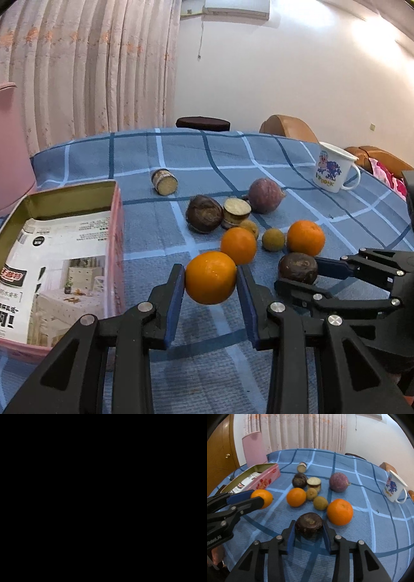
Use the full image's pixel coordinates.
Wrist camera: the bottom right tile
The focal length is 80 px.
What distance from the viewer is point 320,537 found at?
4.57 inches

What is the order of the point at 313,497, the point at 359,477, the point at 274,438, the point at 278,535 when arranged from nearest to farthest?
the point at 278,535
the point at 313,497
the point at 359,477
the point at 274,438

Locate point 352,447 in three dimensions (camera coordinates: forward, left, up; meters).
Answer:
(1.648, -1.341, 1.633)

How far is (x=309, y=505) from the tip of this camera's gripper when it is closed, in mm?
44

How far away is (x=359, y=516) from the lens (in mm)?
139

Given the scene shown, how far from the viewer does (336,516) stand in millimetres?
113

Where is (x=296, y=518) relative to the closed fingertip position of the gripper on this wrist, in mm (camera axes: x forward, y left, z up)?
(12, 22, 8)

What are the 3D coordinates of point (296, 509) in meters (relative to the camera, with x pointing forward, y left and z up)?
(0.155, 0.022, -0.013)

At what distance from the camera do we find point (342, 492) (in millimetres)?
189

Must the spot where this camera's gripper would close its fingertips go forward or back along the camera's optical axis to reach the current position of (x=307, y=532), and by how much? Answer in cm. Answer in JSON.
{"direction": "back", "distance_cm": 3.0}

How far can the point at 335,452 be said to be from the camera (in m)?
0.33

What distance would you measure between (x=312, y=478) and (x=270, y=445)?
103.6 centimetres

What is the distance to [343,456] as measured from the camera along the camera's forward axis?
0.31 m

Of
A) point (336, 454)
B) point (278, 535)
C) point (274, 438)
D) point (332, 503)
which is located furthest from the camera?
point (274, 438)

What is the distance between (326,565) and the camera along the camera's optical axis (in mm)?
84

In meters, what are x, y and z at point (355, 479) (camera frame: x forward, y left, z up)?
(0.239, -0.171, 0.081)

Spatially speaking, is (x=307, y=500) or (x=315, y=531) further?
(x=307, y=500)

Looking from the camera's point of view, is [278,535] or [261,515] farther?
[261,515]

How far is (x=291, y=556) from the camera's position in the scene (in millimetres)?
94

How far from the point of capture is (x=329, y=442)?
1397mm

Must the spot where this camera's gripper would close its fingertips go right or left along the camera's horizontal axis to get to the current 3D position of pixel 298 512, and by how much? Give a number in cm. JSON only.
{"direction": "left", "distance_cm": 1.9}

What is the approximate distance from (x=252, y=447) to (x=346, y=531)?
51.2cm

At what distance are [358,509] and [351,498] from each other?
0.04m

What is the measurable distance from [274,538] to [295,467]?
295mm

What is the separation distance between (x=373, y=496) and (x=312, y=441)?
1377mm

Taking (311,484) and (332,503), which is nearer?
(332,503)

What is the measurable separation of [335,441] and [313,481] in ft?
6.94
